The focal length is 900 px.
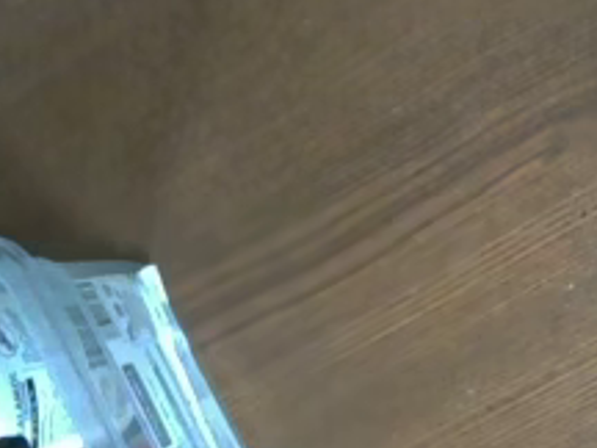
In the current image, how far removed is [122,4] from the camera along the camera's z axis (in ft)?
1.268

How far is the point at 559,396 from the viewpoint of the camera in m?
0.332

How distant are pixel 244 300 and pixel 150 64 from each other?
104 millimetres

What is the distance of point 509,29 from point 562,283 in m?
0.099

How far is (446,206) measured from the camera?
0.344 meters

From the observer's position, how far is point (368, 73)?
352 millimetres

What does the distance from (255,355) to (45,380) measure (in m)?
0.092

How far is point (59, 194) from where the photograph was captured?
39.8cm

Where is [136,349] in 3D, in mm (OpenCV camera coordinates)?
(-54, 44, 337)

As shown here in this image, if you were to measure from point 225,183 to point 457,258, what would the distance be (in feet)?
0.325

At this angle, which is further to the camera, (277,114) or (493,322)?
(277,114)

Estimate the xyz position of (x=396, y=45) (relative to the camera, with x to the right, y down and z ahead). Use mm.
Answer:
(39, -70, 348)

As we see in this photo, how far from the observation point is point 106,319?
12.94 inches

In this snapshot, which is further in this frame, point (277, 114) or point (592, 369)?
point (277, 114)

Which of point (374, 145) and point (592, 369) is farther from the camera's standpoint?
point (374, 145)

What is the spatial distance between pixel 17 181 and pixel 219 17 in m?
0.111

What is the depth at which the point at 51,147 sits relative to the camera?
39.9cm

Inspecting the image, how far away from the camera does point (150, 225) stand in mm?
385

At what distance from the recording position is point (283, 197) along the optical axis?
1.199ft

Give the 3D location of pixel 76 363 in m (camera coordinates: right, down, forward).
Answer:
(-0.066, 0.042, 0.296)

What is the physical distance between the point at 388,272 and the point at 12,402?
13.6 cm
